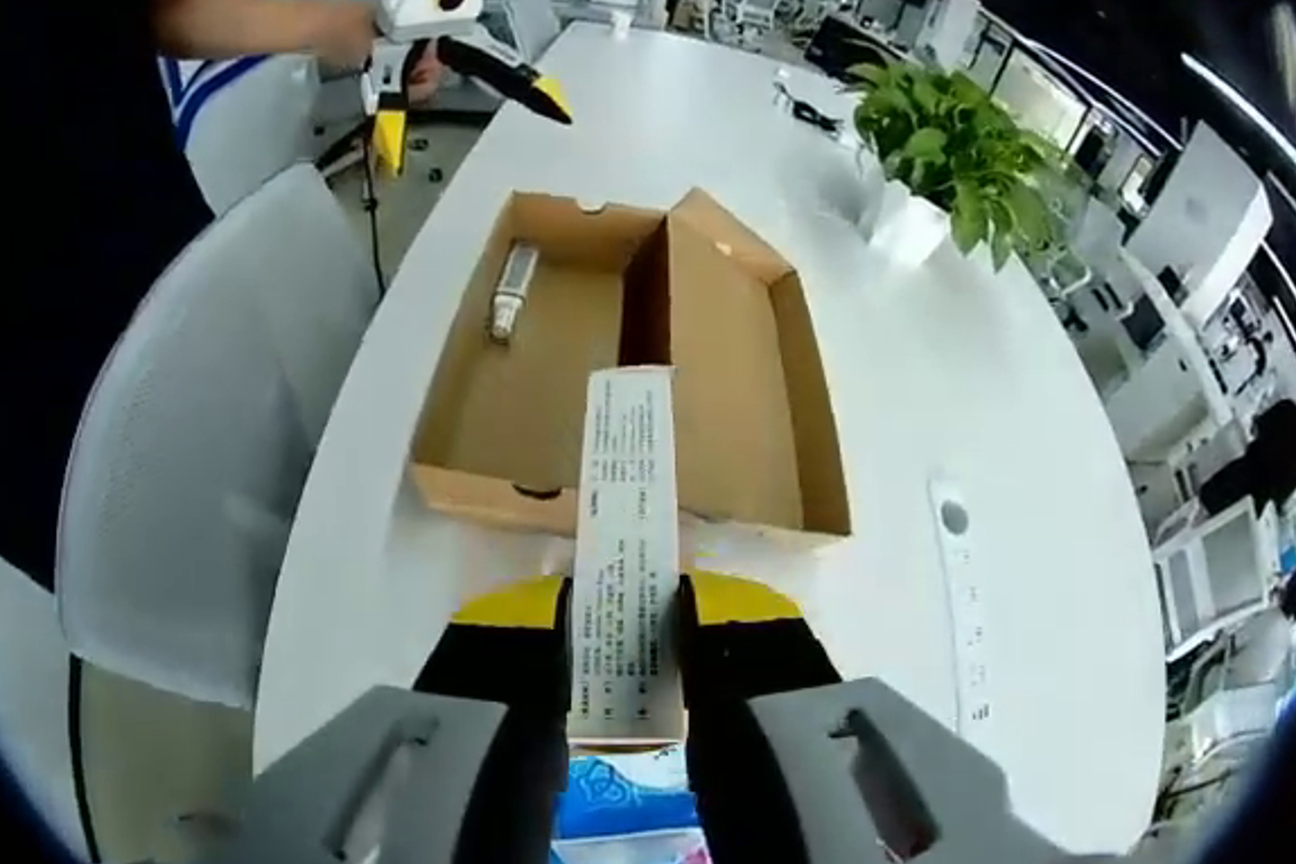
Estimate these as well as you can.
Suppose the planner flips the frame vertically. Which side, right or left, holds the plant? Right.
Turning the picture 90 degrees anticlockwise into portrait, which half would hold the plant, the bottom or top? Top.
